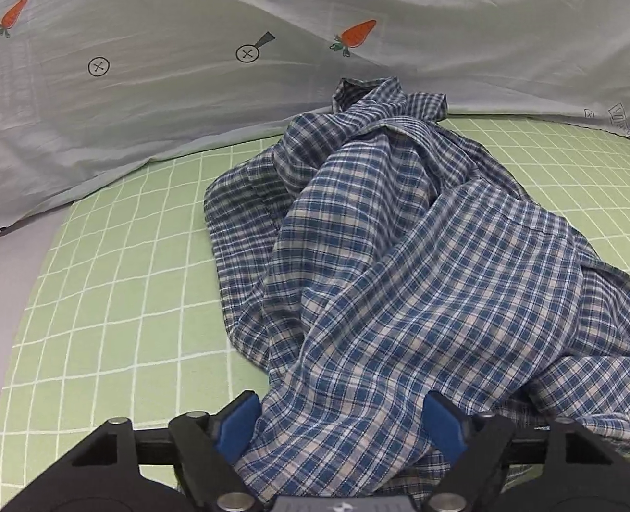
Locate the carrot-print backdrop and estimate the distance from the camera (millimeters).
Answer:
(198, 59), 380 millimeters

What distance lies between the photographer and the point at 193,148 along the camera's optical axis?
1.458 feet

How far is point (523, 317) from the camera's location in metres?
0.161

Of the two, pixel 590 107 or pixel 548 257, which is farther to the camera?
pixel 590 107

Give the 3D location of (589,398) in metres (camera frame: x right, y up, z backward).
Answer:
(0.149, -0.071, -0.140)

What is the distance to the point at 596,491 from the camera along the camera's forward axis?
0.139 ft

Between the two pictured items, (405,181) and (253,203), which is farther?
(253,203)

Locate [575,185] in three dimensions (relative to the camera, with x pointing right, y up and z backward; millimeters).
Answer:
(320, 103, -358)

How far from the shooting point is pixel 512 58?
44.5cm

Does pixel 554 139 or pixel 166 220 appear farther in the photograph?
pixel 554 139

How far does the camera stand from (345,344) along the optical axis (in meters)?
0.166

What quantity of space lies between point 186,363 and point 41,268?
27.0cm

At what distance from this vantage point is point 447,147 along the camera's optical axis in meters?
0.261

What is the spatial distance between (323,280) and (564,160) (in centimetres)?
43.3

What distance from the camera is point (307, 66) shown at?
1.380 ft

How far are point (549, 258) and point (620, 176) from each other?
39.1 centimetres

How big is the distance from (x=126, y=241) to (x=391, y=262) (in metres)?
0.288

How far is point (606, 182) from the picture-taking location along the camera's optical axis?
36.8cm
